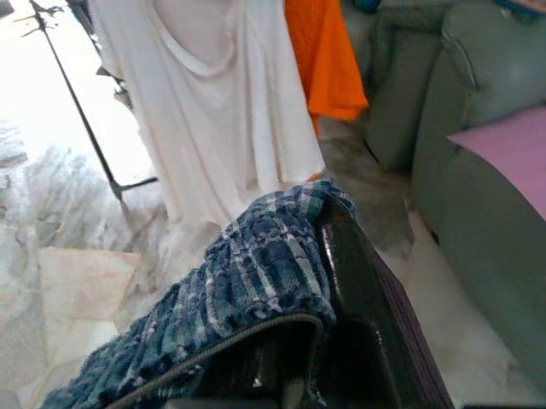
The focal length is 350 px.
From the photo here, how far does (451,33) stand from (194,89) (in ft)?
1.67

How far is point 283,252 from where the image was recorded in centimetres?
6.6

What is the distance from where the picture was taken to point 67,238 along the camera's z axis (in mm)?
1071

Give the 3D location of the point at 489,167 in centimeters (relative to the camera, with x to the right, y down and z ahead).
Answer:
(36.1, -5.6, 57.7)

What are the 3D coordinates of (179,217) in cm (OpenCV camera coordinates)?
(-23.6, 4.3, 87.8)

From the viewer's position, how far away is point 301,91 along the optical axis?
1.665ft

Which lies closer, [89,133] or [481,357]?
[481,357]

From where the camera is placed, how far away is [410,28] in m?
0.81

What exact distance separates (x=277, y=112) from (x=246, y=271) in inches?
18.93

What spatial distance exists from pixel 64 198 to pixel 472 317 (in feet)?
4.20

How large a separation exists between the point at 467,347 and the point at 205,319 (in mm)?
930

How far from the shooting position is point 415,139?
0.92 metres

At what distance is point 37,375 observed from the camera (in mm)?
824

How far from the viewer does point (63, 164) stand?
1.30m

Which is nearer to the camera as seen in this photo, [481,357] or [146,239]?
[481,357]

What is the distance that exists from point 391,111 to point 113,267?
0.89 m

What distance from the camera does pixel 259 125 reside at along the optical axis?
0.54 meters

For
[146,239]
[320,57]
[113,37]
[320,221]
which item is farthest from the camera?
[146,239]

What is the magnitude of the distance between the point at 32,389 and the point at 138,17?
0.84m

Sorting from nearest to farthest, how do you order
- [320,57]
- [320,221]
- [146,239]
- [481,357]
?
[320,221] < [320,57] < [481,357] < [146,239]

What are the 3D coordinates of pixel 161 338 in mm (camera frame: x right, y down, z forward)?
(-22, 27, 68)

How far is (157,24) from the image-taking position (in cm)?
56.6
